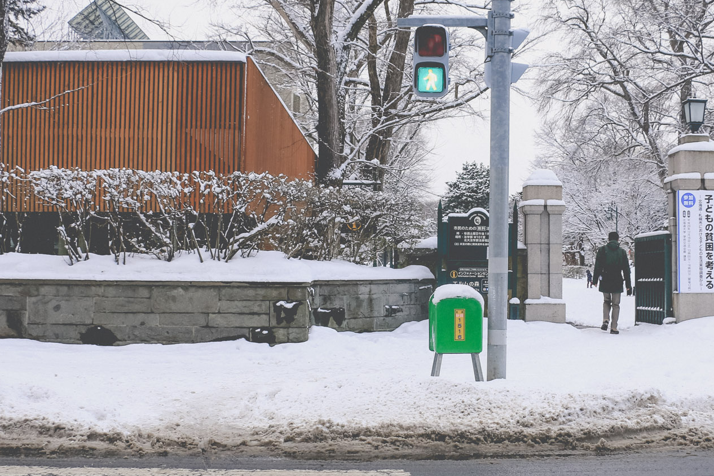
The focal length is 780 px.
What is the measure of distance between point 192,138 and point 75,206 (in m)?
4.35

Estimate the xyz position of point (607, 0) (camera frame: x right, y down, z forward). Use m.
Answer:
(9.47, -8.96, 28.60)

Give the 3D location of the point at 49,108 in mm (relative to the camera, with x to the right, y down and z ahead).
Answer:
(-6024, -2557, 15669)

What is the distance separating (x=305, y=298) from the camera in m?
10.4

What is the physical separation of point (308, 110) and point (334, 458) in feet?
135

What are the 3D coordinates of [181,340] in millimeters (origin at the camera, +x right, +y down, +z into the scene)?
(-2253, 1319, 10426)

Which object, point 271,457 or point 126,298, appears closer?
point 271,457

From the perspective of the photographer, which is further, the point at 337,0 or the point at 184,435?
the point at 337,0

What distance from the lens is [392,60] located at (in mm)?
25591

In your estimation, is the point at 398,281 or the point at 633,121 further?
the point at 633,121

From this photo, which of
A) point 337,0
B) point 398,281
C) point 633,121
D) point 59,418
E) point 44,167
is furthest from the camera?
point 633,121

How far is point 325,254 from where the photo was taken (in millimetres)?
12588

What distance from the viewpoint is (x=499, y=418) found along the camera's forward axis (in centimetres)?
672

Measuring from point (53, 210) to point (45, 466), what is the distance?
6496 millimetres

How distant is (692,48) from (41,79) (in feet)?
60.5

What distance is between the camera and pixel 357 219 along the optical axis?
12.6 metres

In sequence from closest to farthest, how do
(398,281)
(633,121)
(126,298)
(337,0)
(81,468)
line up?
(81,468) → (126,298) → (398,281) → (337,0) → (633,121)

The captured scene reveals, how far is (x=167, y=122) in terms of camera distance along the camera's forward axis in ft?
50.6

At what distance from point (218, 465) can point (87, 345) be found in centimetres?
509

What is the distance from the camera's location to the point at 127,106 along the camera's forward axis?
611 inches

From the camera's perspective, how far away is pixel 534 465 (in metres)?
5.84

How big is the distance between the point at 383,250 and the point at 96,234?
5.09m

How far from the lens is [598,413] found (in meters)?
6.94
